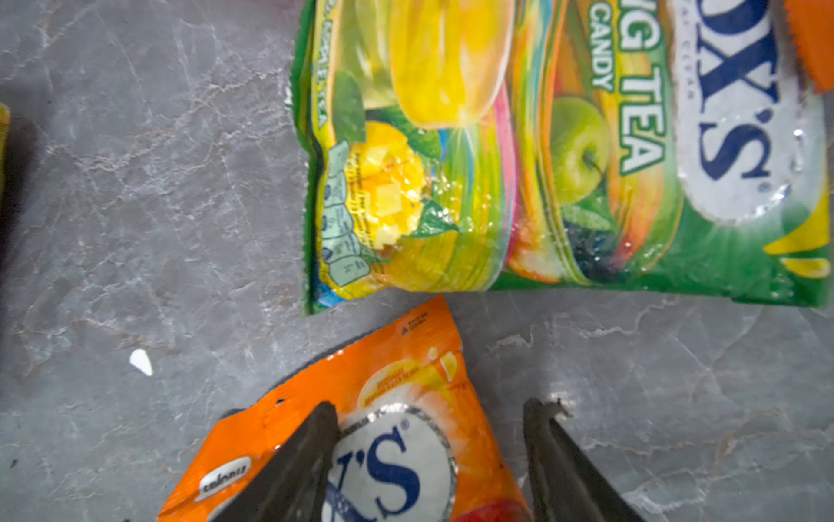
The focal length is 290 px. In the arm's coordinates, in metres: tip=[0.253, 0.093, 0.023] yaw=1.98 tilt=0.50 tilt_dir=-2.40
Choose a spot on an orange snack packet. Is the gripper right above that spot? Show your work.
Orange snack packet: at (418, 464)
Spot straight below the gripper: (424, 419)
Error right in the image ≈ 0.000 m
Error up in the image ≈ -0.008 m
Image right, in the arm's axes = (cos(yaw), sin(yaw)) = (cos(1.98), sin(1.98)) = (-0.398, 0.917)
Image up, in the arm's axes = (-sin(yaw), cos(yaw)) = (-0.917, -0.398)
Move = error right * image right + error up * image up = 0.000 * (-0.398, 0.917) + (-0.008) * (-0.917, -0.398) = (0.007, 0.003) m
New position = tip + move = (0.253, 0.093) + (0.007, 0.003) = (0.260, 0.096) m
Length of the move = sqrt(0.007^2 + 0.003^2) = 0.008 m
Lined up (within 0.02 m)? 0.008 < 0.02, so yes
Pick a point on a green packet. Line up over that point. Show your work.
Green packet: at (589, 144)
Spot straight below the gripper: (424, 419)
Error right in the image ≈ 0.043 m
Error up in the image ≈ 0.075 m
Image right, in the arm's axes = (cos(yaw), sin(yaw)) = (cos(1.98), sin(1.98)) = (-0.398, 0.917)
Image up, in the arm's axes = (-sin(yaw), cos(yaw)) = (-0.917, -0.398)
Move = error right * image right + error up * image up = 0.043 * (-0.398, 0.917) + 0.075 * (-0.917, -0.398) = (-0.086, 0.010) m
New position = tip + move = (0.253, 0.093) + (-0.086, 0.010) = (0.167, 0.103) m
Length of the move = sqrt((-0.086)^2 + 0.010^2) = 0.087 m
Lined up before moving (within 0.02 m)? 0.087 >= 0.02, so no
